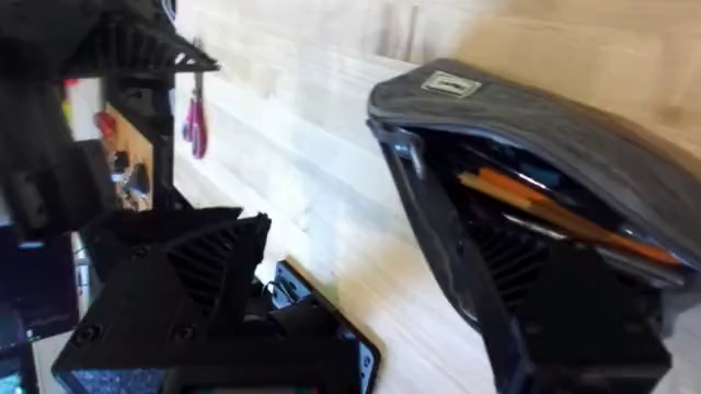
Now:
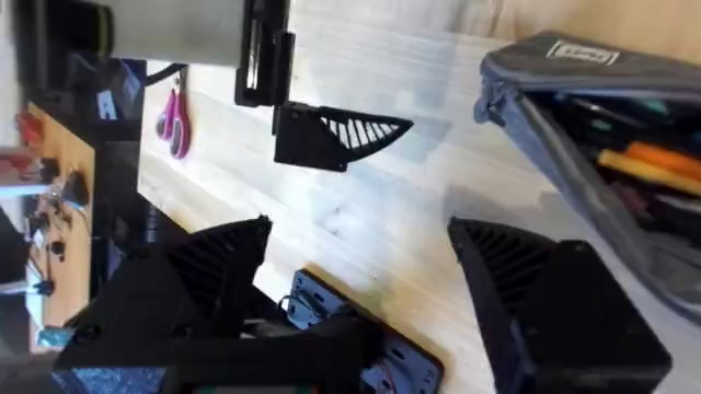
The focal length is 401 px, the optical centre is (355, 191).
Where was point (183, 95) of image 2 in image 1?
[199, 104]
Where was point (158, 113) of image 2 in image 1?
[183, 119]
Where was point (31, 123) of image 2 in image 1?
[106, 120]
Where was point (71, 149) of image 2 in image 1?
[136, 144]
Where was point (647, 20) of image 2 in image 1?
[521, 50]
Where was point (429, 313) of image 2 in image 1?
[371, 306]
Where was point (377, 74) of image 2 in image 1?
[329, 92]
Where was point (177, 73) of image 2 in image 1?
[194, 84]
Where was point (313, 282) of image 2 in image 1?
[290, 272]
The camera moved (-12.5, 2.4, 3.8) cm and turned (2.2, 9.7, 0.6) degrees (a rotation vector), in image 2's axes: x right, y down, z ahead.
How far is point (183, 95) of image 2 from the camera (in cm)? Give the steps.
Match in image 1: (199, 104)
Lens distortion: small
Corrected for the turn = (199, 104) rotated by (-2.2, -9.7, -0.6) degrees = (115, 115)
Disparity in x = 115 − 183 = -68 px
Pixels from centre = 115 − 355 = -240 px
Depth = (focal length × move right − pixels from centre × move ahead) / disparity = (401 × (-12.5) − (-240) × 3.8) / (-68) = (-5012.5 − (-912)) / (-68) = -4100.5 / (-68) = 60.3 cm
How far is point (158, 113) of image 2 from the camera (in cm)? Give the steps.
Match in image 1: (183, 119)
Lens distortion: small
Corrected for the turn = (183, 119) rotated by (-2.2, -9.7, -0.6) degrees = (96, 131)
Disparity in x = 96 − 158 = -62 px
Pixels from centre = 96 − 355 = -259 px
Depth = (focal length × move right − pixels from centre × move ahead) / disparity = (401 × (-12.5) − (-259) × 3.8) / (-62) = (-5012.5 − (-984.2)) / (-62) = -4028.3 / (-62) = 65.0 cm
